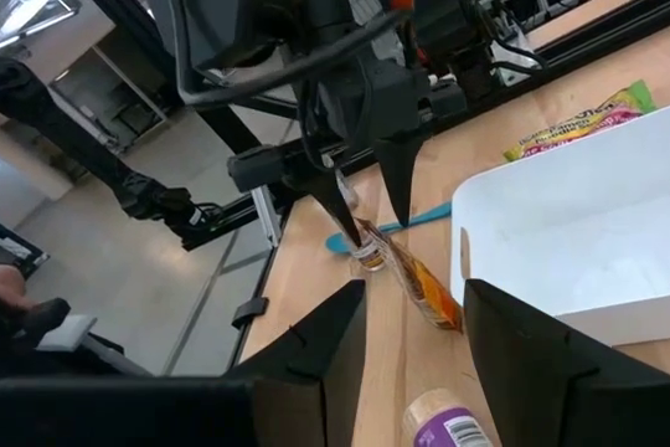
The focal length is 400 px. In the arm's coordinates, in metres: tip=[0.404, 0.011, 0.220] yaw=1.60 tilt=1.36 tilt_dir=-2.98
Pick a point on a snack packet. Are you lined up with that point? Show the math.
Snack packet: at (628, 104)
Going straight down, the gripper lands: below the picture
Gap right in the picture ≈ 0.178 m
Gap up in the picture ≈ 0.302 m
Picture right, in the arm's axes = (cos(yaw), sin(yaw)) = (cos(1.60), sin(1.60)) = (-0.029, 1.000)
Picture up, in the arm's axes = (-sin(yaw), cos(yaw)) = (-1.000, -0.029)
Move = gap right × picture right + gap up × picture up = 0.178 × (-0.029, 1.000) + 0.302 × (-1.000, -0.029) = (-0.307, 0.169) m
Goal = tip + move = (0.404, 0.011) + (-0.307, 0.169) = (0.097, 0.180) m
Length of the move = √((-0.307)² + 0.169²) = 0.350 m
Lined up (within 0.02 m)? 0.350 ≥ 0.02, so no
